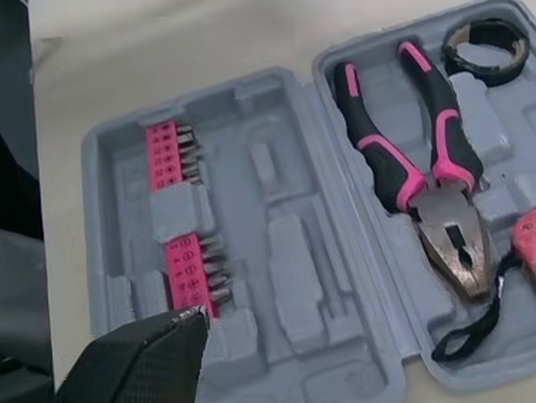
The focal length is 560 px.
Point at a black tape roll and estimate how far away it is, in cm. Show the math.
Pixel: (499, 33)
Edges: (443, 52), (529, 52)
Span in pixels = 529 - 443 = 86 px
Actual span ~ 4.4 cm
Depth = focal length * actual span / span in pixels = 560 * 4.4 / 86 = 28.7 cm
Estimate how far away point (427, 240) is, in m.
0.239
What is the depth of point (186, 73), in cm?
34.0
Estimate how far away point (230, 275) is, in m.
0.251
